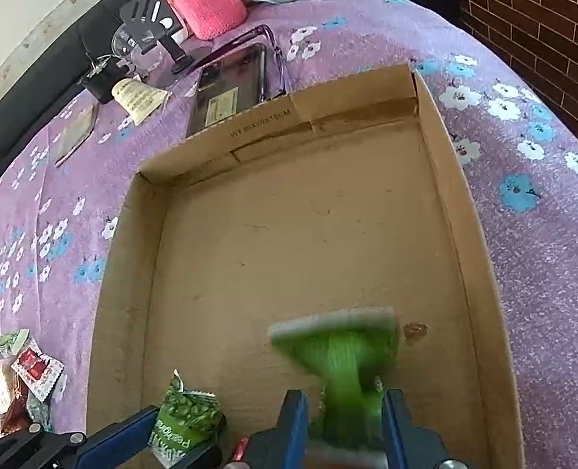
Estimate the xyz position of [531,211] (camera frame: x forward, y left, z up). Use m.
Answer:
(0.153, -0.120, 0.017)

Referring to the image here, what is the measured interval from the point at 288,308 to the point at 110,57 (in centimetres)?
52.7

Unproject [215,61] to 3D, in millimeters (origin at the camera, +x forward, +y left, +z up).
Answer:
(356, 83, 188)

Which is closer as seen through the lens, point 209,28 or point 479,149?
point 479,149

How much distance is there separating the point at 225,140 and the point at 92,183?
22.1cm

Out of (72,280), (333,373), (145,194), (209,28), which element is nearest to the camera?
(333,373)

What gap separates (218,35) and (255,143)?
304 millimetres

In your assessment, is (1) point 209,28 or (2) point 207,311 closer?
(2) point 207,311

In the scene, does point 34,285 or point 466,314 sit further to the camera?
point 34,285

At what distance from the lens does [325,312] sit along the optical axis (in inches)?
6.79

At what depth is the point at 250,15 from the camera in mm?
439

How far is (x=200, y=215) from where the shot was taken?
25.0cm

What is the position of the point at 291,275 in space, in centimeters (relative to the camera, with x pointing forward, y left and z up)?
(19.2, -0.2, -2.2)

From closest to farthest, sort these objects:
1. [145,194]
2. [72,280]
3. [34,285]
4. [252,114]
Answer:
1. [252,114]
2. [145,194]
3. [72,280]
4. [34,285]

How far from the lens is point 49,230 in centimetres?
37.0

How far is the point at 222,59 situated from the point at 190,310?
0.27m

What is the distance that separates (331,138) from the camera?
231mm

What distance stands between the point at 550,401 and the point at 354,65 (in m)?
0.26

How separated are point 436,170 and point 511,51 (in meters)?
0.91

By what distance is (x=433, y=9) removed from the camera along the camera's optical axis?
0.90m

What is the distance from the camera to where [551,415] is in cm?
10.5

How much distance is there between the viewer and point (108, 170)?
0.36m

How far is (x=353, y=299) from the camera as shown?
16.9 cm
